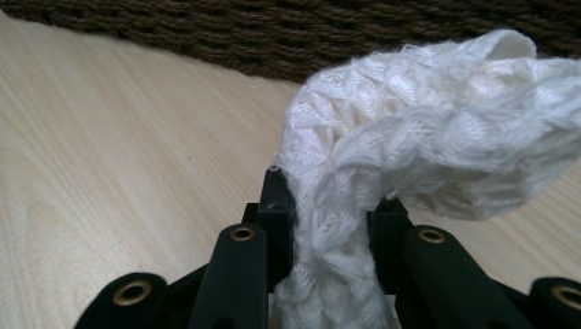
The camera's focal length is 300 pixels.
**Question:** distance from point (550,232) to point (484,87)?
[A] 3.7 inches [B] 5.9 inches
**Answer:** B

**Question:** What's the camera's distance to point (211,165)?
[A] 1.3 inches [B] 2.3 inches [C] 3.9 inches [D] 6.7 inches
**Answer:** D

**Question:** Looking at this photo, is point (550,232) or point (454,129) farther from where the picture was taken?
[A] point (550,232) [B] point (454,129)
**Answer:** A

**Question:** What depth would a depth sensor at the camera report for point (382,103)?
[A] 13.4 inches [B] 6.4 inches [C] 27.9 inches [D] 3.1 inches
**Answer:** D

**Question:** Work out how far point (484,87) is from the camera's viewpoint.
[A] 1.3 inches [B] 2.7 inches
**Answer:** B

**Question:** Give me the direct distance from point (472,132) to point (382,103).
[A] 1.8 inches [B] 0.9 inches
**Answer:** B

